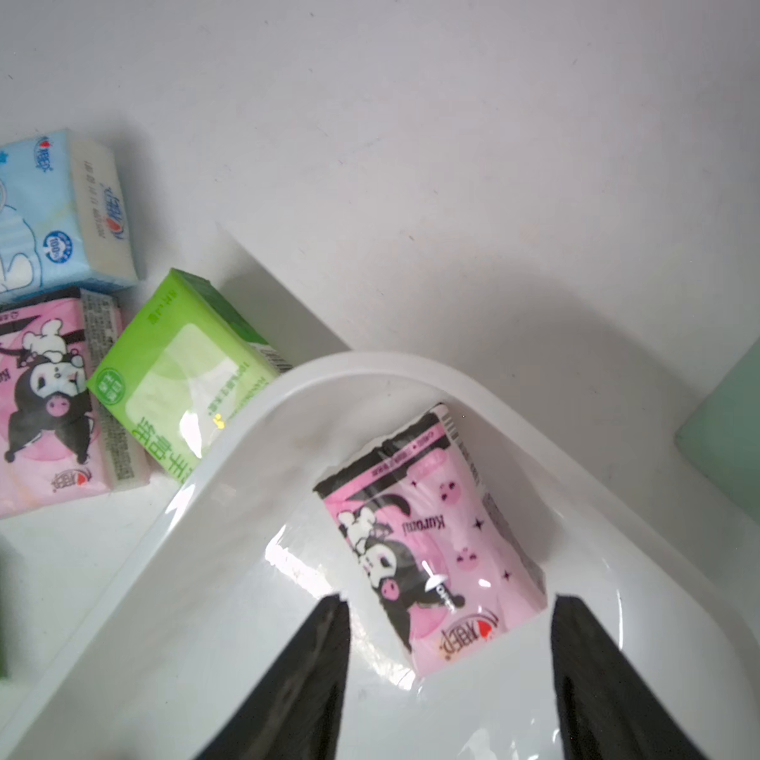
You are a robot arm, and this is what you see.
### In this photo, which way should my eyes move to go from the pink packet at [458, 584] to the green-and-white pocket tissue packet at [187, 365], right or left?
left

### To nest the pink packet at [458, 584] onto the green-and-white pocket tissue packet at [187, 365], which horizontal direction must the pink packet at [458, 584] move as the camera sees it: left or right?
left

